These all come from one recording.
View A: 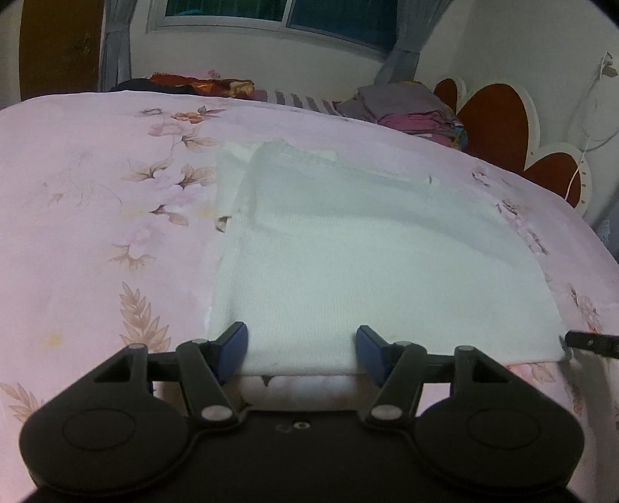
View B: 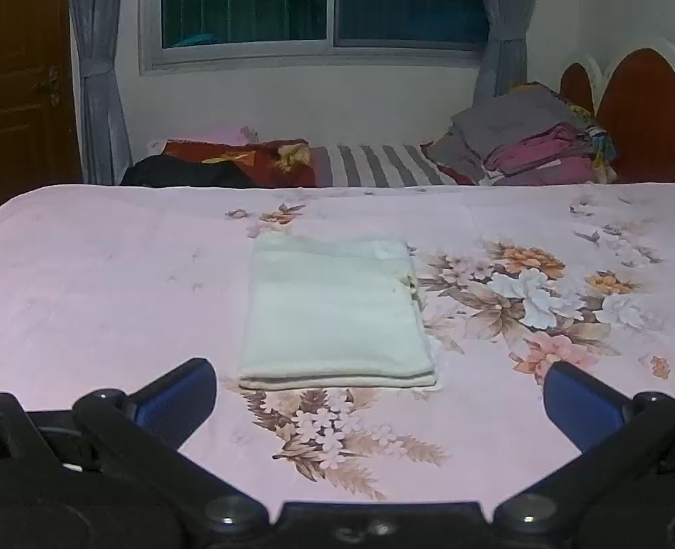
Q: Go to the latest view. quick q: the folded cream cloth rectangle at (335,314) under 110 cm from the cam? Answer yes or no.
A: yes
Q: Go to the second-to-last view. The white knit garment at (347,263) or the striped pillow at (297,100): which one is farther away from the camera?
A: the striped pillow
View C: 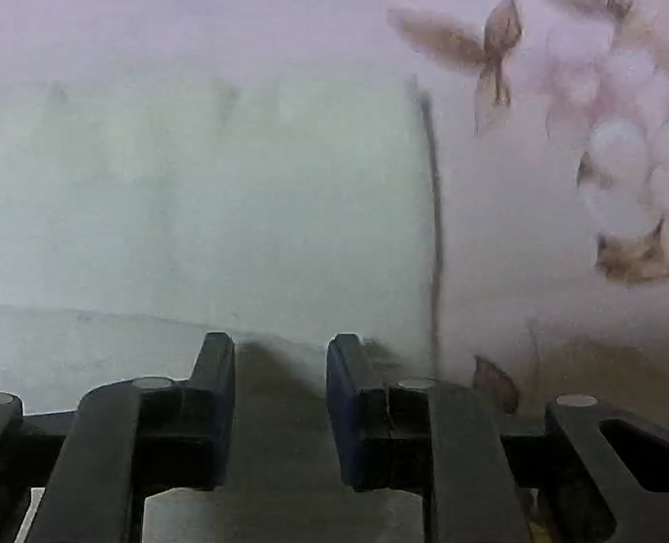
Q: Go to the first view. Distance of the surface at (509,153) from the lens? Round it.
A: around 110 cm
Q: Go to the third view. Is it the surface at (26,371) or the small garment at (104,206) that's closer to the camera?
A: the surface at (26,371)
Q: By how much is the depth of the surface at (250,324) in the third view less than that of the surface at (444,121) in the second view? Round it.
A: 208 cm
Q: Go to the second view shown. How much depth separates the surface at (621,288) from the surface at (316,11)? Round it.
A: around 146 cm
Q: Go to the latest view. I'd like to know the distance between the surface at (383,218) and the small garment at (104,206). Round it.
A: around 8 cm
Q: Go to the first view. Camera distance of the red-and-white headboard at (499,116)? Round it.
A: around 112 cm
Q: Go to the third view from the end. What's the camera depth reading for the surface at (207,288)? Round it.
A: around 17 cm
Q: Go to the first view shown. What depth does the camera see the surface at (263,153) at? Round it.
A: around 30 cm
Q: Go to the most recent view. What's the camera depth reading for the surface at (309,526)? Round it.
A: around 14 cm
